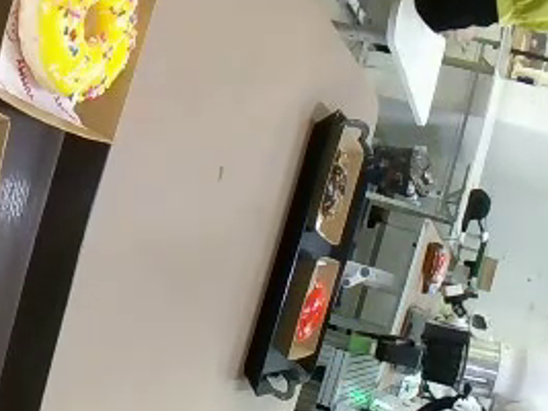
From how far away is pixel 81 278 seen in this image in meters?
0.535

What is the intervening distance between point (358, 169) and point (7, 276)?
71.6 centimetres

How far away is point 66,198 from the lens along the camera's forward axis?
47.2 cm

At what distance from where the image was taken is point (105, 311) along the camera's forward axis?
0.579 meters

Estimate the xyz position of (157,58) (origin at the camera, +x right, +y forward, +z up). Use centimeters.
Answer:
(-8.8, 56.2, 11.4)

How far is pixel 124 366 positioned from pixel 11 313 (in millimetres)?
189

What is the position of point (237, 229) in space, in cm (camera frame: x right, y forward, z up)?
(-3.9, 79.6, -2.5)

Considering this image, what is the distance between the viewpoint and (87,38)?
0.412 meters

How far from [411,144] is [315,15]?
348.7cm

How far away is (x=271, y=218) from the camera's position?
2.920 ft

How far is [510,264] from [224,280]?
4.508 m

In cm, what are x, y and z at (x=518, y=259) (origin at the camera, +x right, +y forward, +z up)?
(169.0, 494.6, -33.9)

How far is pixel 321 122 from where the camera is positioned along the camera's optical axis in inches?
37.88

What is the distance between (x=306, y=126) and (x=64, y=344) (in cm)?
49.0

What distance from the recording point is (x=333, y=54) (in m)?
0.958

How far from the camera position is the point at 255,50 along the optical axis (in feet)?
2.392

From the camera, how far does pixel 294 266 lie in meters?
0.923

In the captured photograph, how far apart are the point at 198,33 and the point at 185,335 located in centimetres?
30.4
